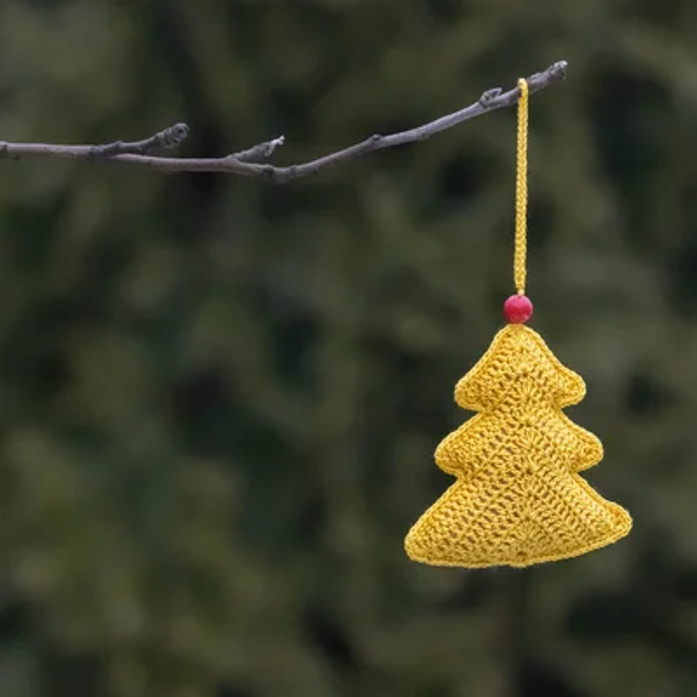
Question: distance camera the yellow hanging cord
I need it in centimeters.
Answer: It's 58.7 centimetres away.

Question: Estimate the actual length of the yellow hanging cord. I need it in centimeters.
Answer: Around 7.1 centimetres, longest side.

